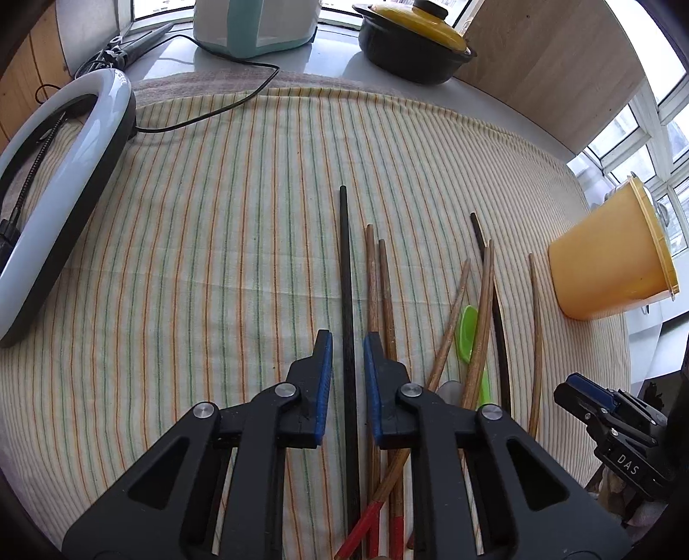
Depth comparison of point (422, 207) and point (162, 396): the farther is point (422, 207).
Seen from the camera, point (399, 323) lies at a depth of 153 millimetres.
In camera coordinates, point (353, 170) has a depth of 184 millimetres.
